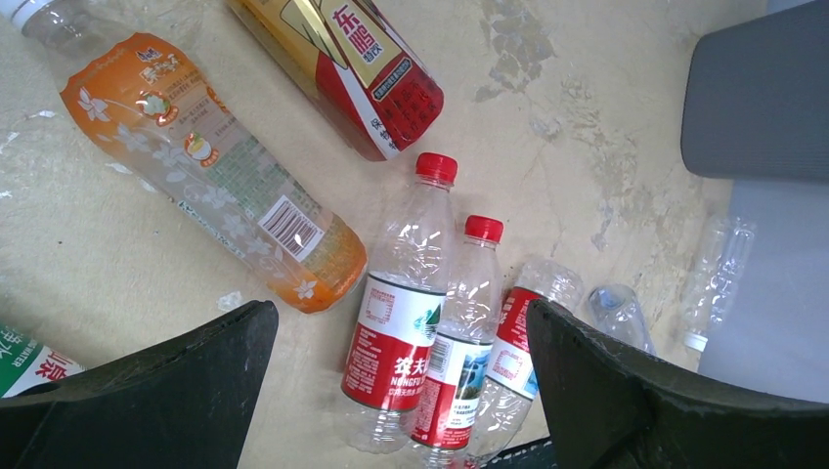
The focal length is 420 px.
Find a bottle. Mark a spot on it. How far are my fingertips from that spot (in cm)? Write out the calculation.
Where the fingertips would meet: pixel (399, 307), depth ≈ 14.8 cm
Bottle: pixel (145, 106), depth ≈ 19.9 cm
Forward = object depth - fingertip depth = 19.9 - 14.8 = 5.1 cm
Right of the fingertips ≈ -12.4 cm
Down from the fingertips ≈ -8.7 cm
Distance = sqrt(forward^2 + right^2 + down^2) = sqrt(5.1^2 + (-12.4)^2 + (-8.7)^2) = 16.0 cm
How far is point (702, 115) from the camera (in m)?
0.56
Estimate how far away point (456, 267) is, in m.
0.34
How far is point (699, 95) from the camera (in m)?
0.56
